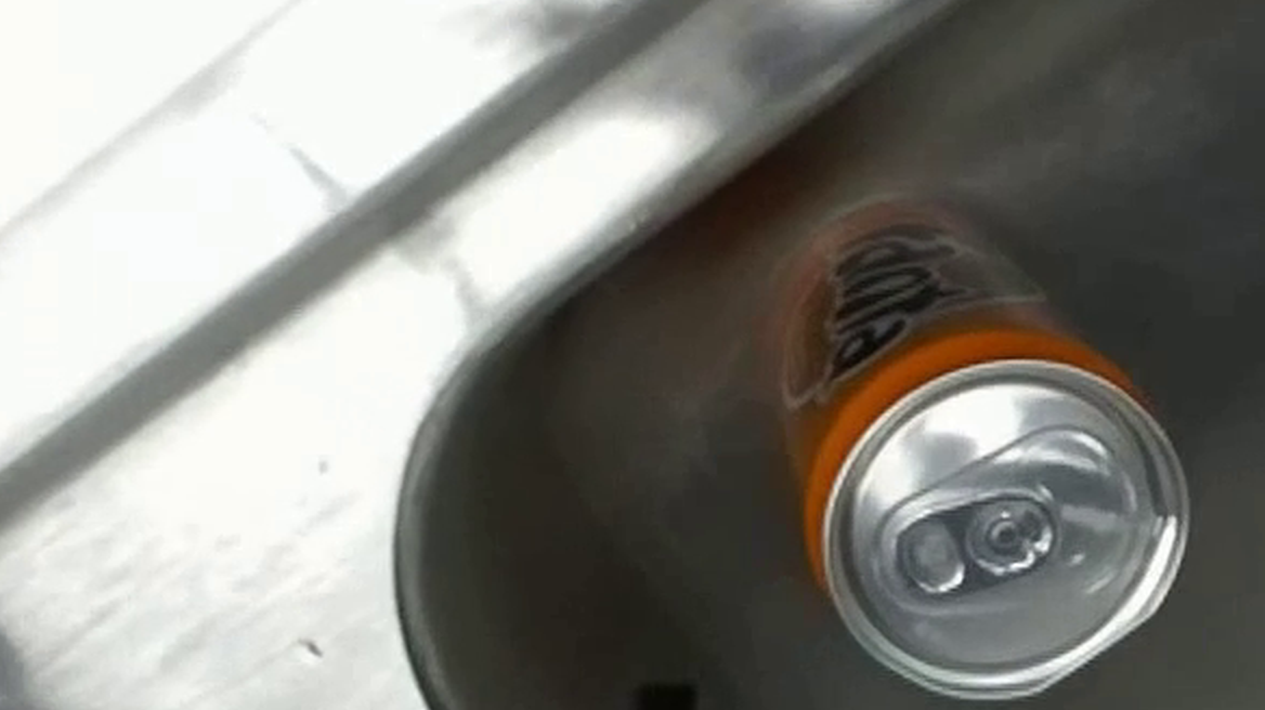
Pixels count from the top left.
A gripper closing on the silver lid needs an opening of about 53 mm.
